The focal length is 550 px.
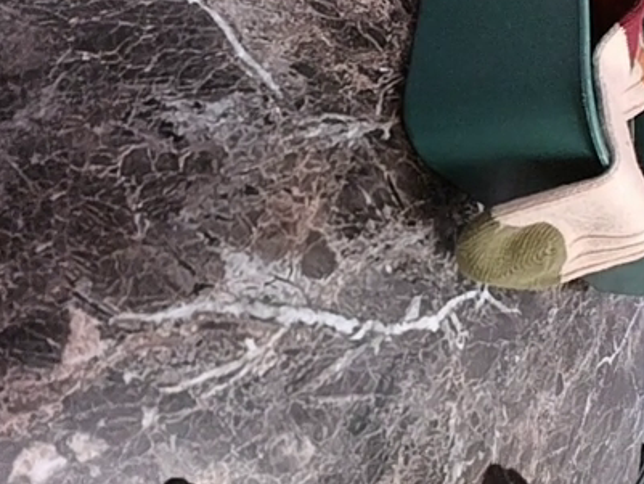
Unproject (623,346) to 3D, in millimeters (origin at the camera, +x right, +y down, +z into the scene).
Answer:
(289, 104, 471)

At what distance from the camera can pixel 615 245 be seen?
20.1 centimetres

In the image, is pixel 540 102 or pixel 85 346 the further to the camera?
pixel 540 102

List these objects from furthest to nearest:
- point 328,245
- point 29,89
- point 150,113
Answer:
point 328,245 > point 150,113 > point 29,89

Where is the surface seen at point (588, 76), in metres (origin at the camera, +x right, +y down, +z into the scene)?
(0.081, -0.050, 0.150)

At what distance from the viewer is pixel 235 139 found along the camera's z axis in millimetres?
163

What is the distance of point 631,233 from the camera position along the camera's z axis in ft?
0.63

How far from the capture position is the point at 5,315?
0.12 metres

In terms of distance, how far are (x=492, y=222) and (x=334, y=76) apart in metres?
0.08

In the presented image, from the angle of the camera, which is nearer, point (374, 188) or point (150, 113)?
point (150, 113)

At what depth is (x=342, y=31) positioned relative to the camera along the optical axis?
0.20 meters

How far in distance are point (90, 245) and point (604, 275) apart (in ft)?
0.98

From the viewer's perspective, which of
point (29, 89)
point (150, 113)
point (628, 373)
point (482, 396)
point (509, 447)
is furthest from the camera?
point (628, 373)

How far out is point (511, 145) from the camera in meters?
0.18

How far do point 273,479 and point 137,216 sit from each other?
98 mm

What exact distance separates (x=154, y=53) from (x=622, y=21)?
0.17m

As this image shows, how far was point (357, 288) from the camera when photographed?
7.95 inches

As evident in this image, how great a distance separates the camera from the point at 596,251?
0.21 meters

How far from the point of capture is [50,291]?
0.12 meters

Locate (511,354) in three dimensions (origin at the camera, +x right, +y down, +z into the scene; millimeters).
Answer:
(105, 63, 292)

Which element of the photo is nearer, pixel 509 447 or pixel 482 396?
pixel 482 396

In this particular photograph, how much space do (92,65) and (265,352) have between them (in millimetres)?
100

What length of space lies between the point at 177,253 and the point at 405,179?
107 millimetres
